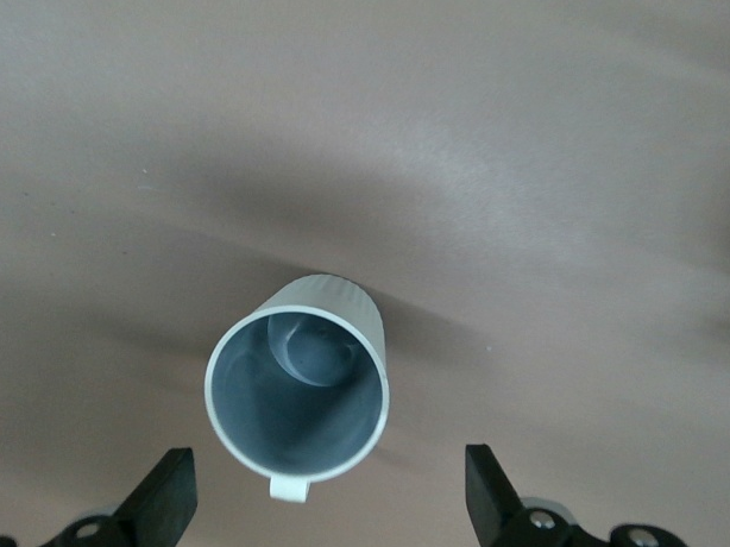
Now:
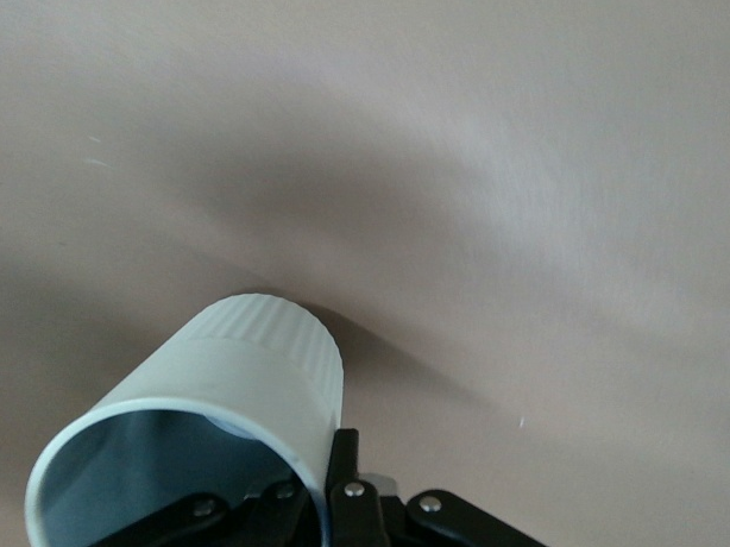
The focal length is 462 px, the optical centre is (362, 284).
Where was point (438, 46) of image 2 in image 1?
[394, 79]
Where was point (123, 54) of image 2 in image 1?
[168, 107]
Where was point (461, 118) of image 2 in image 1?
[417, 127]
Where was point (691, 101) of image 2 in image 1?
[574, 100]
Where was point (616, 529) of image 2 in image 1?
[571, 422]
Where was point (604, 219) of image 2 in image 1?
[527, 188]
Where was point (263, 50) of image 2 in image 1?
[270, 94]
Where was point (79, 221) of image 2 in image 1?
[142, 233]
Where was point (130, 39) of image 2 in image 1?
[173, 96]
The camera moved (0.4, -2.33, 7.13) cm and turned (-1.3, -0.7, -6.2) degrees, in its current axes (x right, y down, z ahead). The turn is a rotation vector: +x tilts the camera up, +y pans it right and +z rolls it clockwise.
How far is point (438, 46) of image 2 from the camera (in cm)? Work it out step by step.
Match in image 1: (394, 79)
Lens distortion: small
With the camera's turn undone = (394, 79) rotated by (1.3, 0.7, 6.2) degrees = (423, 71)
Parallax in y = 71 − 46 = 25 px
Pixels from centre = 71 − 284 = -213 px
Depth = (focal length × move down − pixels from centre × move ahead) ÷ parallax = (462 × (-2.33) − (-213) × 7.13) ÷ 25 = (-1076.46 − (-1518.69)) ÷ 25 = 442.23 ÷ 25 = 17.7 cm
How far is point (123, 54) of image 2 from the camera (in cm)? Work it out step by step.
Match in image 1: (168, 107)
Lens distortion: small
With the camera's turn undone = (168, 107) rotated by (1.3, 0.7, 6.2) degrees = (194, 76)
Parallax in x = 194 − 123 = 71 px
Pixels from centre = 194 − 362 = -168 px
Depth = (focal length × move right − pixels from centre × move ahead) ÷ parallax = (462 × 0.4 − (-168) × 7.13) ÷ 71 = (184.8 − (-1197.84)) ÷ 71 = 1382.64 ÷ 71 = 19.5 cm
